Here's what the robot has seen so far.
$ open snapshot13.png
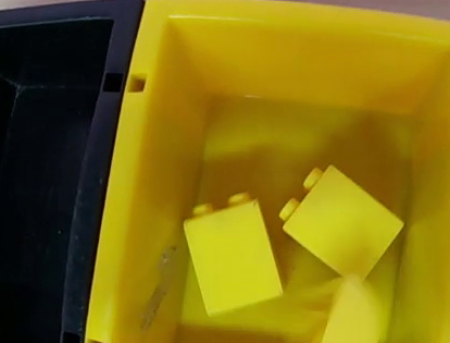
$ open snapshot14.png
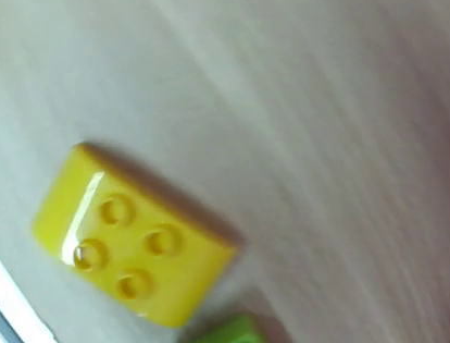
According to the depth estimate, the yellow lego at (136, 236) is 13.1 cm from the camera.
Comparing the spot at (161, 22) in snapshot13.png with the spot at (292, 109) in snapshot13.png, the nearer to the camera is the spot at (161, 22) in snapshot13.png.
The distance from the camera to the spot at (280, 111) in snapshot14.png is 14.8 cm.
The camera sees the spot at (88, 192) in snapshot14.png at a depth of 13.1 cm.
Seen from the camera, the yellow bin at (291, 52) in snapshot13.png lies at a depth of 16.5 cm.
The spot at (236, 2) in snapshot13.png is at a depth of 15.0 cm.
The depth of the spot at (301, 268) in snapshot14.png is 15.2 cm.
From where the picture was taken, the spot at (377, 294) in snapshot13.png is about 19.3 cm away.
